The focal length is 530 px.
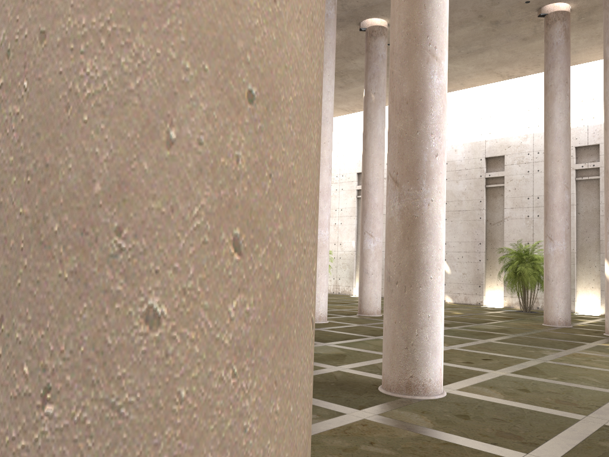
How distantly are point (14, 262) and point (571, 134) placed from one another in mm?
26387

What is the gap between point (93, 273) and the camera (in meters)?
0.80

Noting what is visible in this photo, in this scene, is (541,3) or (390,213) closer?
(390,213)

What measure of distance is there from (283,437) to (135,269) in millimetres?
417

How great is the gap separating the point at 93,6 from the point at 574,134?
86.0 feet

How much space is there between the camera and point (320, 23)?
3.74 feet

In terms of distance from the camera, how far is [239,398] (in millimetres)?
880

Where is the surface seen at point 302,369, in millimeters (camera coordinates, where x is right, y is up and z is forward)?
(-4, -278, 1037)

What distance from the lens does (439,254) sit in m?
6.88

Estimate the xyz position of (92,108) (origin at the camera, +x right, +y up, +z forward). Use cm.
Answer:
(-33, 18, 81)

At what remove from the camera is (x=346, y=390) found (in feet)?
22.8

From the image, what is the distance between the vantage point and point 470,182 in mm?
26800

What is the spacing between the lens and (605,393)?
733 cm

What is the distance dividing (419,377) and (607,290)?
1070cm

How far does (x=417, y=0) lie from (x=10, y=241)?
23.7 ft

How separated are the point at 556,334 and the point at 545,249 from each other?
3559 millimetres

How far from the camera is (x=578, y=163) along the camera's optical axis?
23.6 m

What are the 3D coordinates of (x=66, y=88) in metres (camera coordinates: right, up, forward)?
(-0.37, 0.22, 0.81)

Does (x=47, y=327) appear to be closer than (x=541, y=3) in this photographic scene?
Yes

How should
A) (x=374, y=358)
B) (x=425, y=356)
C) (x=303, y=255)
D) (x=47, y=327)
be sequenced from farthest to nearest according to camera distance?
(x=374, y=358) → (x=425, y=356) → (x=303, y=255) → (x=47, y=327)

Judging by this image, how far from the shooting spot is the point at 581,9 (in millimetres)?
17612

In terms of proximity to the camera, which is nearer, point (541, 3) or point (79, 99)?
point (79, 99)

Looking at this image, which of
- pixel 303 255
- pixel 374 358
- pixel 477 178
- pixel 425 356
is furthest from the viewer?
pixel 477 178
